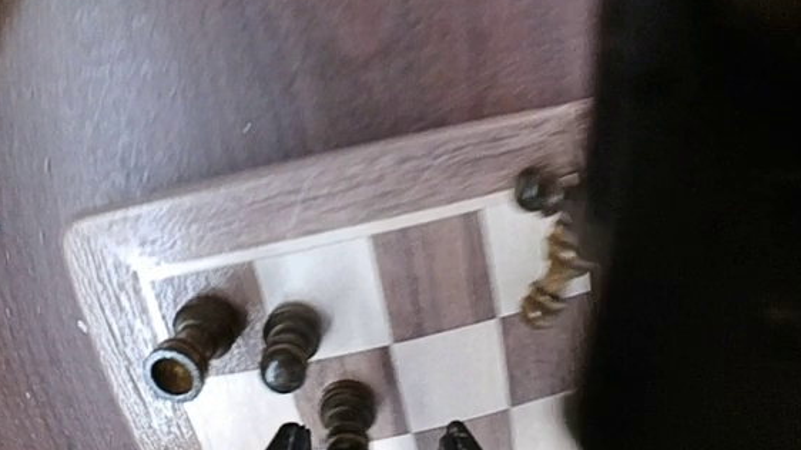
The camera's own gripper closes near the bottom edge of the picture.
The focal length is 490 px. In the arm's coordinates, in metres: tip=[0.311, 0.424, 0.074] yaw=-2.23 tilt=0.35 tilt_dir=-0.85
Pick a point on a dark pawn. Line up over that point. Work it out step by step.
Dark pawn: at (294, 323)
Going straight down, the gripper lands at: (364, 377)
Offset right in the image: about -0.017 m
Offset up in the image: about 0.020 m
Image right, in the arm's axes = (cos(yaw), sin(yaw)) = (cos(-2.23), sin(-2.23)) = (-0.612, -0.790)
Image up, in the arm's axes = (-sin(yaw), cos(yaw)) = (0.790, -0.612)
Move = offset right * image right + offset up * image up = -0.017 * (-0.612, -0.790) + 0.020 * (0.790, -0.612) = (0.026, 0.001) m
Target = tip + move = (0.311, 0.424) + (0.026, 0.001) = (0.337, 0.425) m
Length of the move = sqrt(0.026^2 + 0.001^2) = 0.026 m
Lined up before the move (within 0.02 m)? 0.026 >= 0.02, so no
